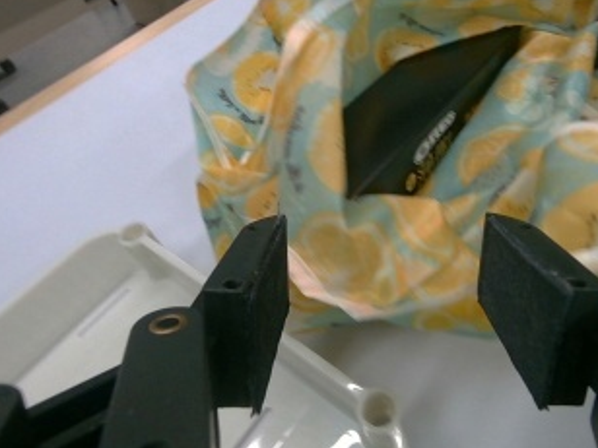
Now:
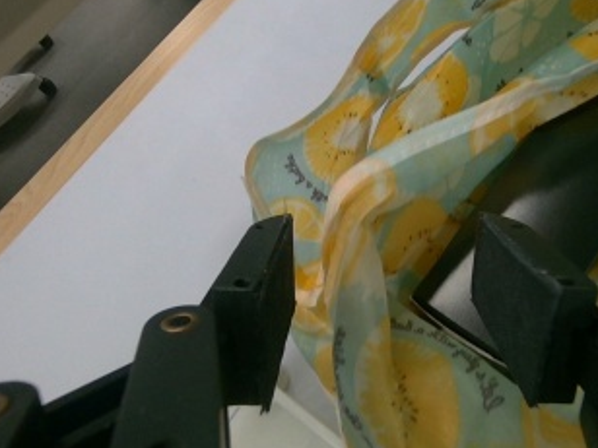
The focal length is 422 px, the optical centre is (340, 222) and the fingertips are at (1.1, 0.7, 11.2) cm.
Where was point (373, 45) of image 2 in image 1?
[273, 3]
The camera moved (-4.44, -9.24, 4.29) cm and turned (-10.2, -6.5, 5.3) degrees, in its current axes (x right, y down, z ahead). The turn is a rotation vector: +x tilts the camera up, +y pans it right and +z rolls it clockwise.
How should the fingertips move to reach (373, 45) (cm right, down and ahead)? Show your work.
Match in image 1: (273, 3)
Lens distortion: small
With the camera's turn undone = (273, 3) rotated by (10.2, 6.5, -5.3) degrees = (291, -93)
Shift in y = -93 − 45 = -138 px
Pixels from centre = -93 − 222 = -315 px
Depth = (focal length × move down − pixels from centre × move ahead) / shift = (422 × (-9.24) − (-315) × 4.29) / (-138) = (-3899.28 − (-1351.35)) / (-138) = -2547.93 / (-138) = 18.5 cm
Right of the camera = (x − centre x) × depth / focal length = (373 − 340) × 18.5 / 422 = 1.4 cm
Down from the camera = (y − centre y) × depth / focal length = (45 − 222) × 18.5 / 422 = -7.8 cm
Offset = (right, down, depth) − fingertips = (1.4, -7.8, 18.5) − (1.1, 0.7, 11.2) = (0.3, -8.5, 7.3) cm
Would closing now pinch that exact spot? no
